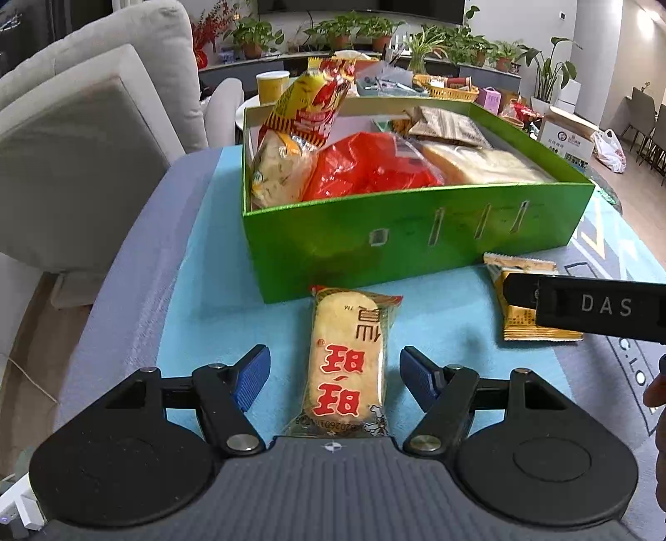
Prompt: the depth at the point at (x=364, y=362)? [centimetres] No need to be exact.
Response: ~13 centimetres

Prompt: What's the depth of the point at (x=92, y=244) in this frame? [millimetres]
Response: ~506 millimetres

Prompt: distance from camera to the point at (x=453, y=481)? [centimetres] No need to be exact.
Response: ~5 centimetres

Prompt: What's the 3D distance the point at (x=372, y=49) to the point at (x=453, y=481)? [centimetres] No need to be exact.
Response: ~248 centimetres

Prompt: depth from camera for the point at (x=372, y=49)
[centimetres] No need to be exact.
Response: ~182 centimetres

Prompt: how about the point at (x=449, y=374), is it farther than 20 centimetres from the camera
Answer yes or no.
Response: no

